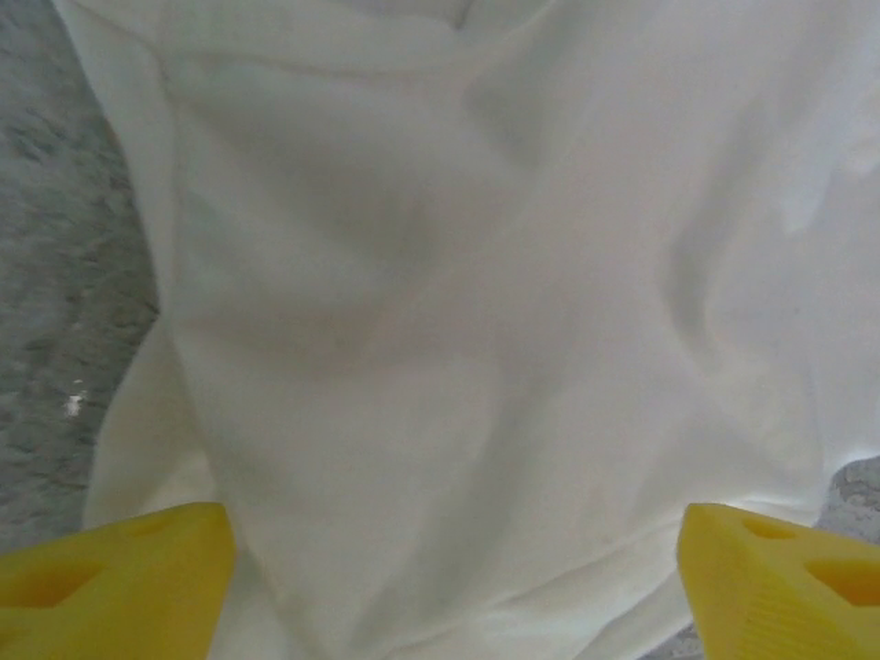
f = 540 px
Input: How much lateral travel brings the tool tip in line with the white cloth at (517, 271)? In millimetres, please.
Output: right 14
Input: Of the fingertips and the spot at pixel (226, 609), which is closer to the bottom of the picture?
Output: the spot at pixel (226, 609)
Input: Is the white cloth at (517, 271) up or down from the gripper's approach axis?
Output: up
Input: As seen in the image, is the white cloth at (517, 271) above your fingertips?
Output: yes
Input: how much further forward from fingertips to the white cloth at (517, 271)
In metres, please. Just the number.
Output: 0.049
